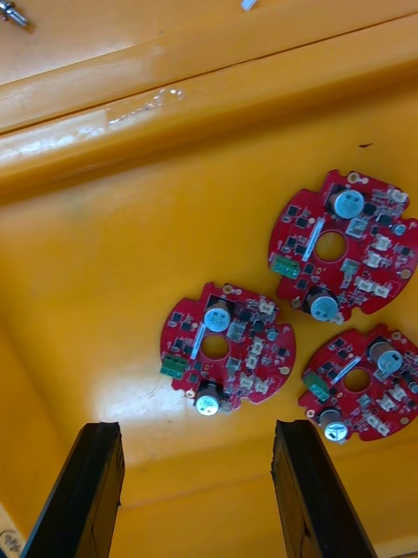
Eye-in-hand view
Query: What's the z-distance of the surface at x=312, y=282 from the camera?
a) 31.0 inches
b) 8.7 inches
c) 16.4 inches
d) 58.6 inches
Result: b
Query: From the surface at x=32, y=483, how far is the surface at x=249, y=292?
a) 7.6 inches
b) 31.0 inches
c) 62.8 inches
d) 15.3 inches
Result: a
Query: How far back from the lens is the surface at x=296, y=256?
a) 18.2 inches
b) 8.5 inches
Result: b
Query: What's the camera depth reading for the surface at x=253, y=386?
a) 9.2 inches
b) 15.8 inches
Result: a
